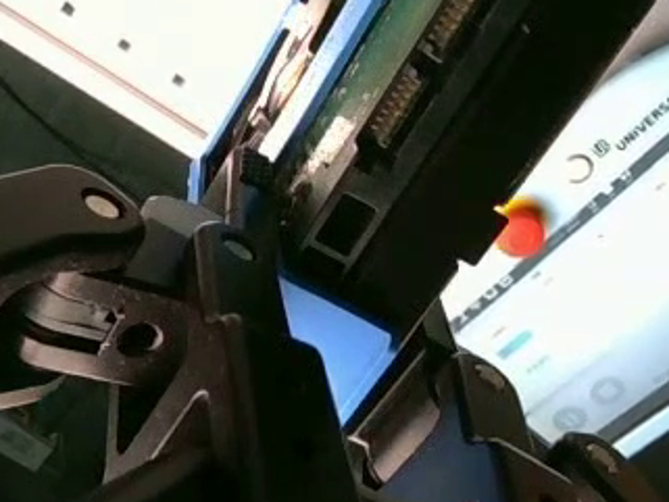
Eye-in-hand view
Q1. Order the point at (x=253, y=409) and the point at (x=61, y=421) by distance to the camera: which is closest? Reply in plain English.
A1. The nearer one is the point at (x=253, y=409).

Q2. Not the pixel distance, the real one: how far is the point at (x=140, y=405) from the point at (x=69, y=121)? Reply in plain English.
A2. About 53.9in, straight-line.

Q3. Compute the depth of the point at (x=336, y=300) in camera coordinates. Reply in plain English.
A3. Estimated at 5.4in.

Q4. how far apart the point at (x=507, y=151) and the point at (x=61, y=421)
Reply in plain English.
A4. About 66.2in apart.

